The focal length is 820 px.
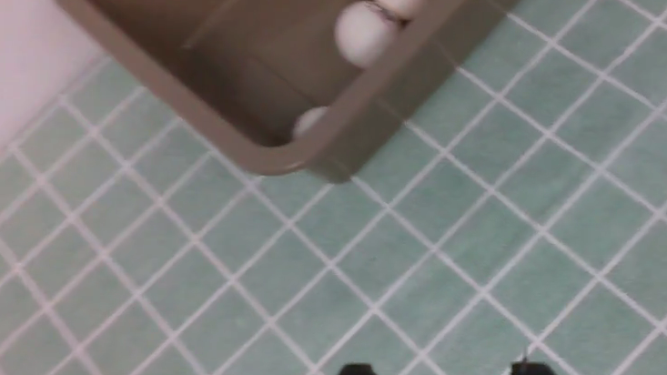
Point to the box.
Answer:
(384,112)

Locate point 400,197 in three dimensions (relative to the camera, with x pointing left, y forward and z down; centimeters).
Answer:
(-3.9, 47.3, 0.5)

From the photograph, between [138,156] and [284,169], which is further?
[138,156]

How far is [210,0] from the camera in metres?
0.562

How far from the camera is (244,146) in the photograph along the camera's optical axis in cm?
40.7

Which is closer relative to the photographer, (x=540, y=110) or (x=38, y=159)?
(x=540, y=110)

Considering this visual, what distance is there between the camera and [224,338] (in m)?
0.467

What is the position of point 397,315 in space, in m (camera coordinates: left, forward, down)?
(-0.034, 0.440, 0.069)

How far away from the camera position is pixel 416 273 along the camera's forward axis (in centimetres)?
44.7

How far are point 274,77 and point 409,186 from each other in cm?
12.5

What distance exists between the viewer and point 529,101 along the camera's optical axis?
48.0 centimetres

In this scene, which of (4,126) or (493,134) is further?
(4,126)

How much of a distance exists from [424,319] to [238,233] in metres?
0.128

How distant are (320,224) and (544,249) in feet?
0.429

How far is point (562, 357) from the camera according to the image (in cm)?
40.1

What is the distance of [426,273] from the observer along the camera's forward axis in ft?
1.461

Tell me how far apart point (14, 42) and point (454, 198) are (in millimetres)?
299

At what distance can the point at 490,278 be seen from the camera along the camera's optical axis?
1.421ft
